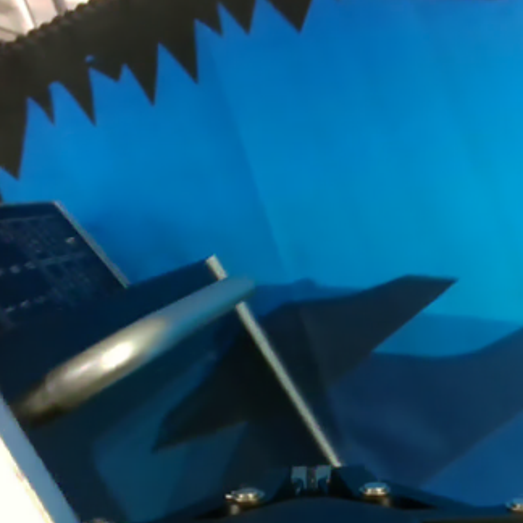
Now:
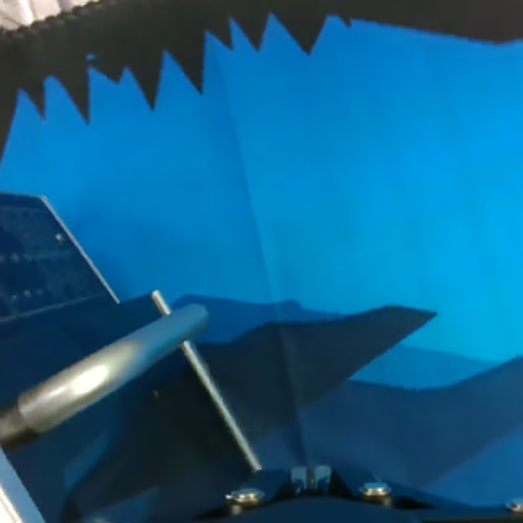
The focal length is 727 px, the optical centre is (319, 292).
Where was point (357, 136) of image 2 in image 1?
[355, 106]
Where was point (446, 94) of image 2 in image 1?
[442, 50]
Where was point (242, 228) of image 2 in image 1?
[253, 212]
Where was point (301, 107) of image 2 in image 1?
[295, 84]
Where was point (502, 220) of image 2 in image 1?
[515, 175]
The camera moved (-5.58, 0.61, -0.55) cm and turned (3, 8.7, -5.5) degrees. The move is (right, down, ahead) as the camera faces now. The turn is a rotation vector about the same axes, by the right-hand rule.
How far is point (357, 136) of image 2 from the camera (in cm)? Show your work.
In image 1: (355, 106)
Lens distortion: small
Without the rotation = (355, 106) rotated by (-3, -8.7, 5.5) degrees = (260, 145)
Disparity in x = 260 - 357 = -97 px
Pixels from centre = 260 - 319 = -59 px
Depth = (focal length × move right - pixels from centre × move ahead) / disparity = (727 × (-5.58) - (-59) × (-0.55)) / (-97) = (-4056.66 - 32.45) / (-97) = -4089.11 / (-97) = 42.2 cm
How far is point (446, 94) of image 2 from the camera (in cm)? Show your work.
In image 1: (442, 50)
Lens distortion: small
Without the rotation = (442, 50) rotated by (-3, -8.7, 5.5) degrees = (350, 102)
Disparity in x = 350 - 446 = -96 px
Pixels from centre = 350 - 319 = 31 px
Depth = (focal length × move right - pixels from centre × move ahead) / disparity = (727 × (-5.58) - 31 × (-0.55)) / (-96) = (-4056.66 - (-17.05)) / (-96) = -4039.61 / (-96) = 42.1 cm
